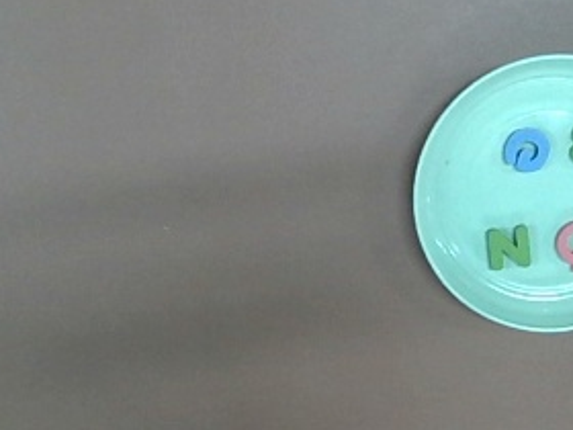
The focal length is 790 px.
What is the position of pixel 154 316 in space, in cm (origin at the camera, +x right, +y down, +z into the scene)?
(-10.0, 7.8, 62.1)

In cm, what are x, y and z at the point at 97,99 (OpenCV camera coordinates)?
(-13.6, -8.4, 59.6)

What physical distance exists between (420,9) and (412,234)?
0.16 meters

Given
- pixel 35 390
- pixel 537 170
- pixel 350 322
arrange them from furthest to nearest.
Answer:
pixel 35 390, pixel 350 322, pixel 537 170

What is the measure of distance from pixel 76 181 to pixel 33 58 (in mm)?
93

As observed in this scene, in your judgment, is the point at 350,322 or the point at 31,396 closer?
the point at 350,322

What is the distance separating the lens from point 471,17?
1.803 feet

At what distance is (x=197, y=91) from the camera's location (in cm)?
58.5

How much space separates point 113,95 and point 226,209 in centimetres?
11.6

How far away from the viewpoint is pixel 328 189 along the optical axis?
58.5 centimetres

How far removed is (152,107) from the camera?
59.1 cm

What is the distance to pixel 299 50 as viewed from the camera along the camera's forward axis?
1.869 feet

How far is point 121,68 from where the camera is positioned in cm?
58.9

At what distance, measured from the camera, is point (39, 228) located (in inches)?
24.40

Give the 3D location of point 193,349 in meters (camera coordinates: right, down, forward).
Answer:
(-0.071, 0.104, 0.622)

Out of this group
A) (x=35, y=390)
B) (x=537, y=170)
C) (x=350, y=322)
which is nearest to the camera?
(x=537, y=170)

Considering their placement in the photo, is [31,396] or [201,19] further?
[31,396]

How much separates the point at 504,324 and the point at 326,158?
0.602 feet

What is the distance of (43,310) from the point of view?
632mm

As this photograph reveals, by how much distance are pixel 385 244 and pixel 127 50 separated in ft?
0.77

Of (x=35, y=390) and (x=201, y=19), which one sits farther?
(x=35, y=390)

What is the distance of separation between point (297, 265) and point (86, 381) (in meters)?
0.19

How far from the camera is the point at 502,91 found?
0.55 meters
